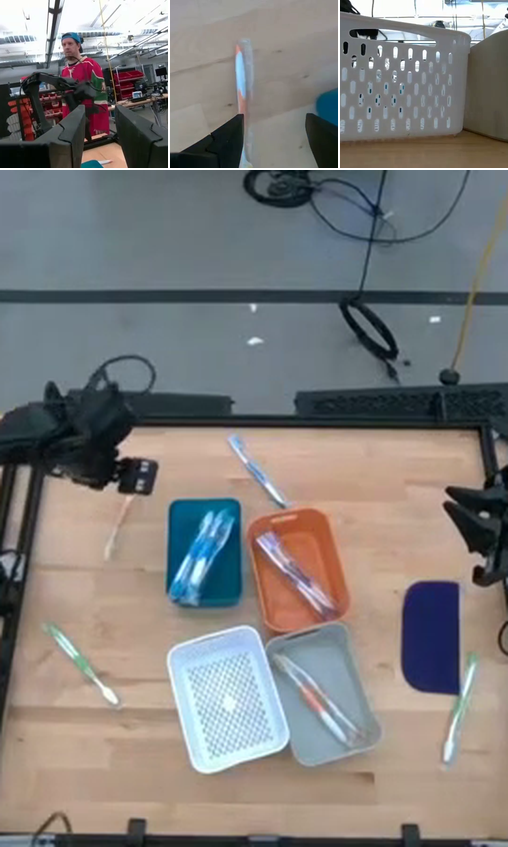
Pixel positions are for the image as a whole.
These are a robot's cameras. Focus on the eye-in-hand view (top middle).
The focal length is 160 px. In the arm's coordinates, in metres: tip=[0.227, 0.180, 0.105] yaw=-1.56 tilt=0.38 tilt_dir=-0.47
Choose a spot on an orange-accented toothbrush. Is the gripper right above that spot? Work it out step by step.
Orange-accented toothbrush: at (242, 81)
Spot straight below the gripper: (252, 104)
Gap right in the picture: about -0.014 m
Gap up in the picture: about 0.031 m
Picture right, in the arm's axes = (cos(yaw), sin(yaw)) = (cos(-1.56), sin(-1.56)) = (0.011, -1.000)
Picture up, in the arm's axes = (-sin(yaw), cos(yaw)) = (1.000, 0.011)
Move = gap right * picture right + gap up * picture up = -0.014 * (0.011, -1.000) + 0.031 * (1.000, 0.011) = (0.031, 0.014) m
Target = tip + move = (0.227, 0.180) + (0.031, 0.014) = (0.258, 0.194) m
Distance to move = sqrt(0.031^2 + 0.014^2) = 0.034 m
Lined up (within 0.02 m)? 0.034 >= 0.02, so no
